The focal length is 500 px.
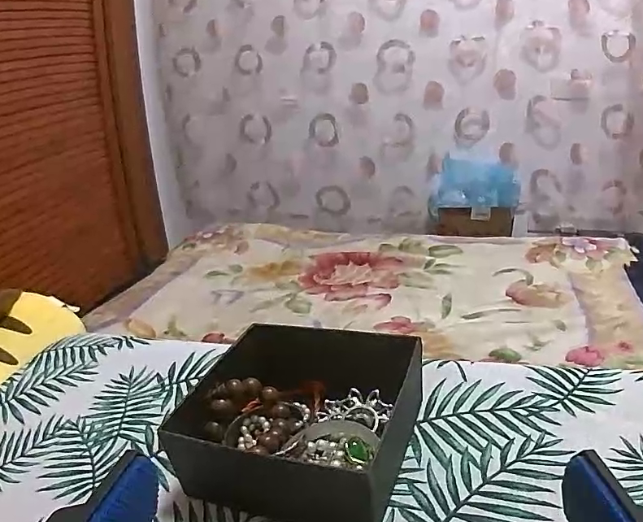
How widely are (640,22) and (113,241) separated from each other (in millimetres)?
2108

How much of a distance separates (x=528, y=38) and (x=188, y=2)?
1500 millimetres

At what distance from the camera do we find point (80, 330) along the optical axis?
78.2 centimetres

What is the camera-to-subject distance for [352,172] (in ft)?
7.15

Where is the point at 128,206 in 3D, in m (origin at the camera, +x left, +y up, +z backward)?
(0.576, 0.172, -1.414)

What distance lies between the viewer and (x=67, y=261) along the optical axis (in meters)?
1.16

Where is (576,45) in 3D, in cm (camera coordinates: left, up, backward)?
(-100.7, 90.8, -171.8)

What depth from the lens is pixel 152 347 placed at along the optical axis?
462mm

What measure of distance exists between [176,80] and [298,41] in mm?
615

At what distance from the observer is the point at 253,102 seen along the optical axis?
2.17m

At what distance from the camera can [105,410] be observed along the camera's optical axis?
0.38m

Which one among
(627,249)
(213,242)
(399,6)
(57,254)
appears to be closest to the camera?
(57,254)

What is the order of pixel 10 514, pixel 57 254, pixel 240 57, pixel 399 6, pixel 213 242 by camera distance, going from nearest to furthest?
pixel 10 514 → pixel 57 254 → pixel 213 242 → pixel 399 6 → pixel 240 57

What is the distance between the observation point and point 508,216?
6.162 feet

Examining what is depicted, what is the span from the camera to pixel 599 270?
3.807 feet

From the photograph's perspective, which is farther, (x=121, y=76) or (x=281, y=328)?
(x=121, y=76)

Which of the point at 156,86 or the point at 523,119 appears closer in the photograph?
the point at 523,119

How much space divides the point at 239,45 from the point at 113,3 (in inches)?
34.58

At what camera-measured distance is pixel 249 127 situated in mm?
2212

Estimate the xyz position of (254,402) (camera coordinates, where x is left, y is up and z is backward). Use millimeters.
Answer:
(45, -93, -322)

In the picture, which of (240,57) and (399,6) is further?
(240,57)

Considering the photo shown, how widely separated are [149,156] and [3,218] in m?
1.37

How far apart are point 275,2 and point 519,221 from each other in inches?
56.03
